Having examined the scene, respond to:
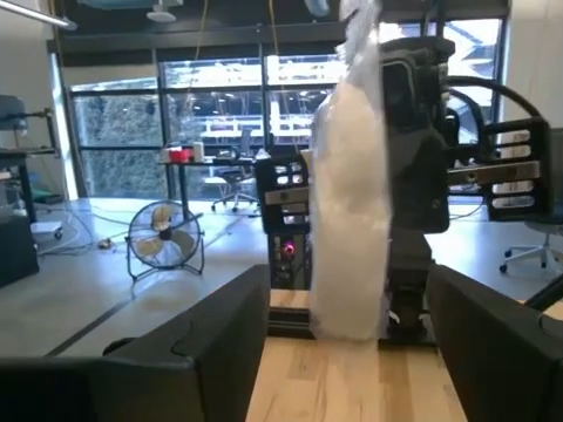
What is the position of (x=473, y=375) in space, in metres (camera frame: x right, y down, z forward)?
(0.041, 0.035, 0.077)

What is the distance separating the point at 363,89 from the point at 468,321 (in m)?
0.064

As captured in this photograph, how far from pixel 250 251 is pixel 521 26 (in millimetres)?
3551

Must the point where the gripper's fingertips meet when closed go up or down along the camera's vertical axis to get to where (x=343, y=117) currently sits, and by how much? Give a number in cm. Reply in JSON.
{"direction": "up", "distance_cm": 4.5}

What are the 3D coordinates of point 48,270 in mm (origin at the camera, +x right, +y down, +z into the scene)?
(-2046, 526, 3559)

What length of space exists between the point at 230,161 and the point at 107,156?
1803 mm

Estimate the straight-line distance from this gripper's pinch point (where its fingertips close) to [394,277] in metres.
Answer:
0.509

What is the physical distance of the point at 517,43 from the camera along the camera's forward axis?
3.637 metres

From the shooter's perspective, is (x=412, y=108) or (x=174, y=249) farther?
(x=174, y=249)

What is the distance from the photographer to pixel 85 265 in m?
3.653

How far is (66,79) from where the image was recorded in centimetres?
503.1

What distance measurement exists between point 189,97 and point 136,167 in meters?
1.141

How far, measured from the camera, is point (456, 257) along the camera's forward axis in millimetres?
3273

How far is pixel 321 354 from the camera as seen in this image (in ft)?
1.987

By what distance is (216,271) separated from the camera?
332.6cm

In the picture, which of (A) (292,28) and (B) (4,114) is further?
(A) (292,28)

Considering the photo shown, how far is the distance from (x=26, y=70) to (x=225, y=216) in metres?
2.820

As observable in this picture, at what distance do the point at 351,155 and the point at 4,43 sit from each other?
561.3 centimetres

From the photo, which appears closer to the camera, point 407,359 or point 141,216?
point 407,359

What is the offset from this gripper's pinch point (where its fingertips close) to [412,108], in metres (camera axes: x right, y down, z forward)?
(0.060, -0.084, 0.122)

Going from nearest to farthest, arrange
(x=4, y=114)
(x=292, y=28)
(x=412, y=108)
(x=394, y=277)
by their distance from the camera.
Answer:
(x=412, y=108) → (x=394, y=277) → (x=4, y=114) → (x=292, y=28)

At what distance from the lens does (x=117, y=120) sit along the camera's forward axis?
16.366 ft

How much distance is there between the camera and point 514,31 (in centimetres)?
362.7

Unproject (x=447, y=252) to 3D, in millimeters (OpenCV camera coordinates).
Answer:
(1561, 392, 3425)

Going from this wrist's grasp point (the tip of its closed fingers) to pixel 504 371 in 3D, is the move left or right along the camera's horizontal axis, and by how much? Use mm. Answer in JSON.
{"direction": "right", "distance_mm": 20}

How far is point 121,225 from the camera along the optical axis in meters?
4.429

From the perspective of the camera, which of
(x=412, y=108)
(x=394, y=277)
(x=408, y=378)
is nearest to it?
(x=412, y=108)
